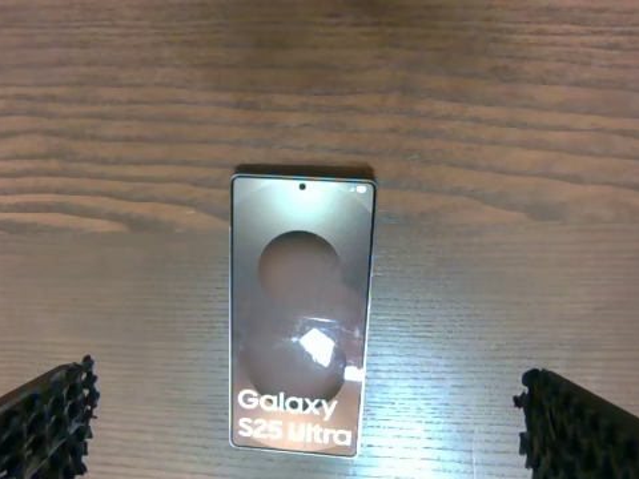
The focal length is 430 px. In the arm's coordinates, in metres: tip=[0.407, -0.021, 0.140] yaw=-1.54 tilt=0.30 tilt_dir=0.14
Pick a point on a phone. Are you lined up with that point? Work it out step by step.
Phone: at (301, 213)
Spot straight below the gripper: (324, 262)
Offset right in the picture: about -0.013 m
Offset up in the picture: about 0.026 m
Picture right, in the arm's axes = (cos(yaw), sin(yaw)) = (cos(-1.54), sin(-1.54)) = (0.031, -1.000)
Picture up, in the arm's axes = (-sin(yaw), cos(yaw)) = (1.000, 0.031)
Move = offset right * picture right + offset up * picture up = -0.013 * (0.031, -1.000) + 0.026 * (1.000, 0.031) = (0.026, 0.014) m
New position = tip + move = (0.407, -0.021) + (0.026, 0.014) = (0.433, -0.007) m
Distance to move = sqrt(0.026^2 + 0.014^2) = 0.030 m
Lined up (within 0.02 m)? 0.030 >= 0.02, so no
